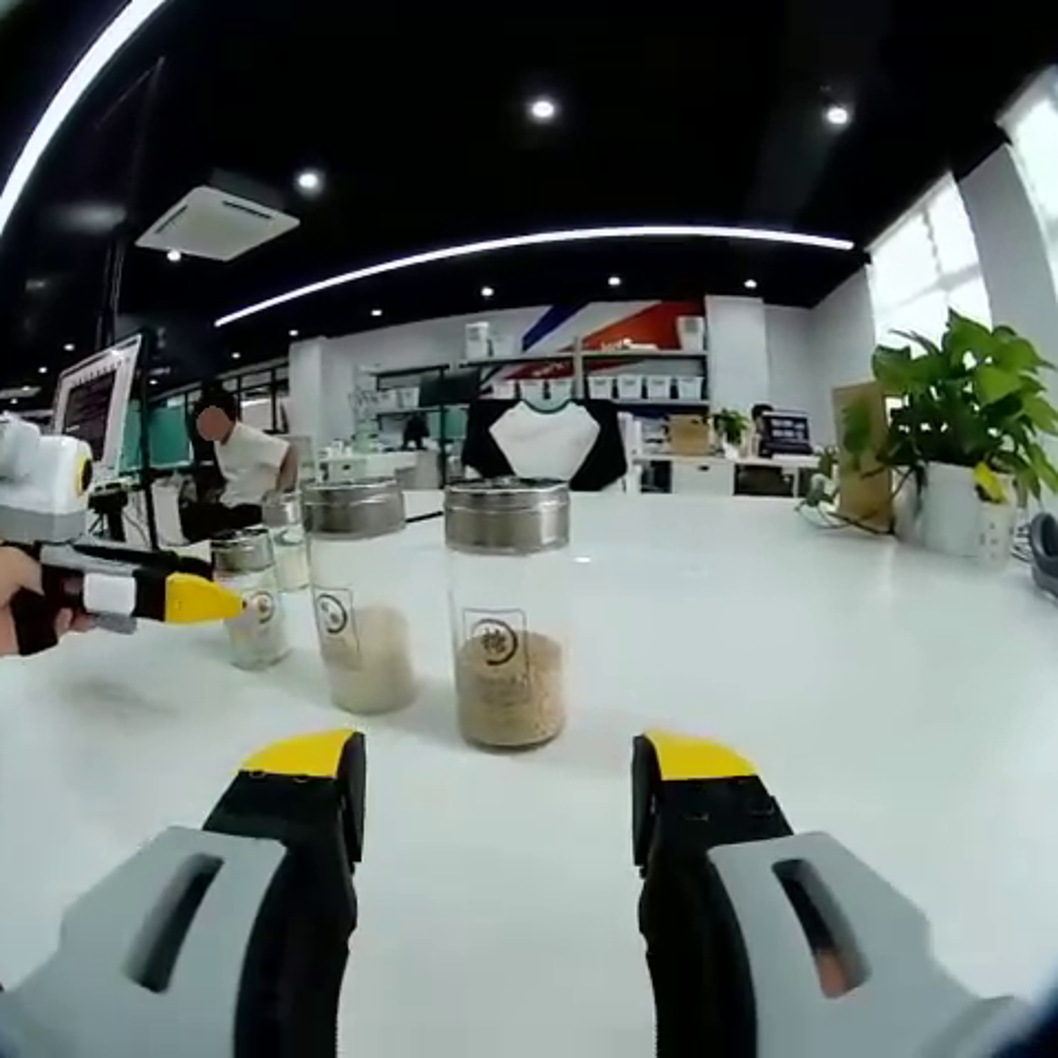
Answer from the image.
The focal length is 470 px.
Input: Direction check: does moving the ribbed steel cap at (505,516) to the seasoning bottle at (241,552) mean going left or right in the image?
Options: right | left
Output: left
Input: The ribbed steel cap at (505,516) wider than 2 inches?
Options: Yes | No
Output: No
